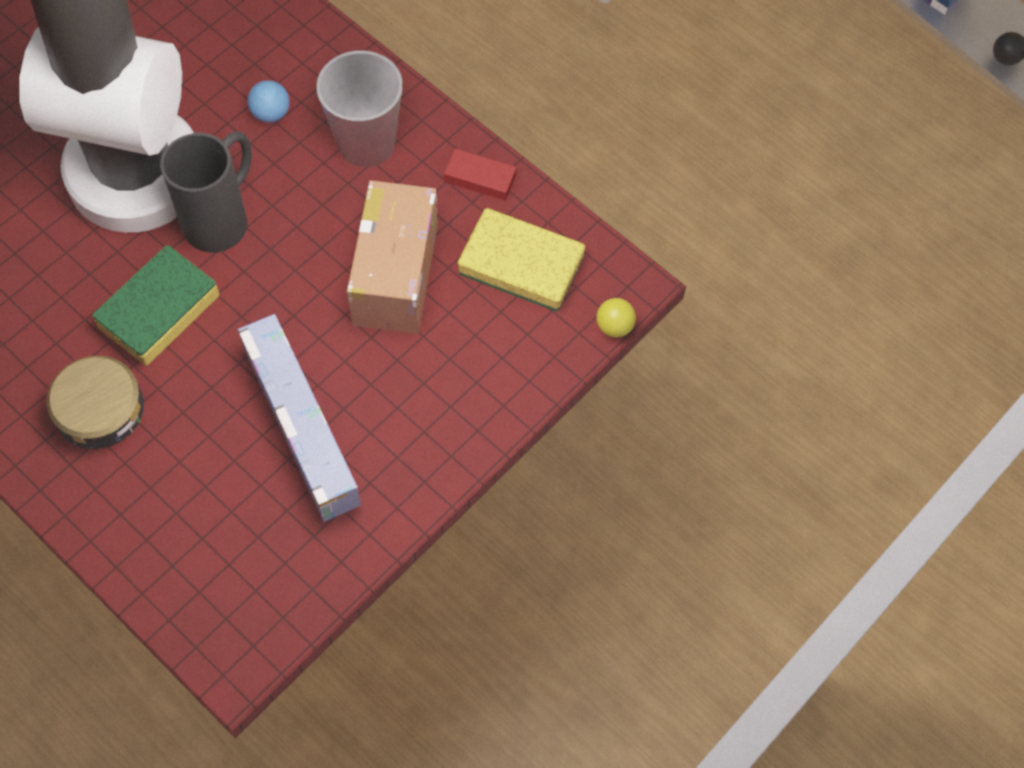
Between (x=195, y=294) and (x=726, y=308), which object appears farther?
(x=726, y=308)

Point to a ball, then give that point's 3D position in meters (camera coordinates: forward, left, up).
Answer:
(616, 317), at (1.434, -0.101, 0.064)

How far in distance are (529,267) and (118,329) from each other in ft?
1.32

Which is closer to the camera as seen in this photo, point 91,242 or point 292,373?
point 292,373

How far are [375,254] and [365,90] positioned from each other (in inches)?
8.22

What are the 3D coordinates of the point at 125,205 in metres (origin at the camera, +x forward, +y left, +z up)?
(1.477, 0.384, 0.177)

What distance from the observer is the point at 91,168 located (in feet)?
4.84

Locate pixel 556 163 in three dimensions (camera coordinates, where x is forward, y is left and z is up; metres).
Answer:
(2.378, -0.071, 0.353)

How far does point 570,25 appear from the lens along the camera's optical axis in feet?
8.19

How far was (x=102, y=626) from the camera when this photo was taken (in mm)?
2042

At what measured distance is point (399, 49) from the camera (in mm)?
2468

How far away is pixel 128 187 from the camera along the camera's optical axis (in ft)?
4.85

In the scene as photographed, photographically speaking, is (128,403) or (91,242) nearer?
(128,403)

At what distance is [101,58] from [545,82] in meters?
1.22

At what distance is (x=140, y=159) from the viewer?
1.45 m

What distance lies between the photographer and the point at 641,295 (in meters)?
1.49

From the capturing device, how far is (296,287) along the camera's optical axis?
58.32 inches

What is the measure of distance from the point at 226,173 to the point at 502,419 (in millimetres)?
350
